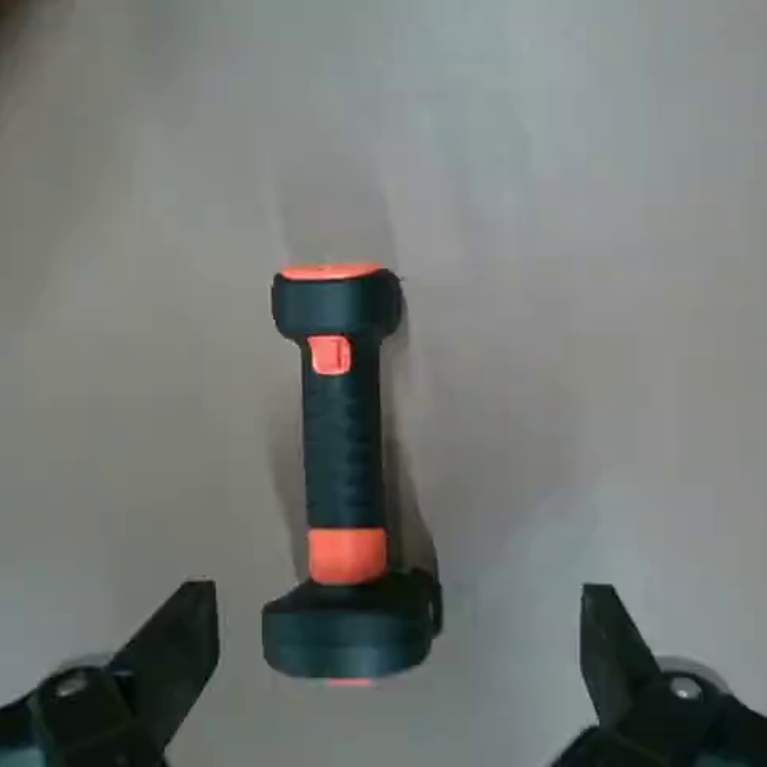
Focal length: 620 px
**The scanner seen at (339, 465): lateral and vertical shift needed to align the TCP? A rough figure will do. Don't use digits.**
Thirty millimetres to the left; twelve millimetres up.

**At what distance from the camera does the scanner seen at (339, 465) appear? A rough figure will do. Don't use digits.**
Two hundred forty millimetres.

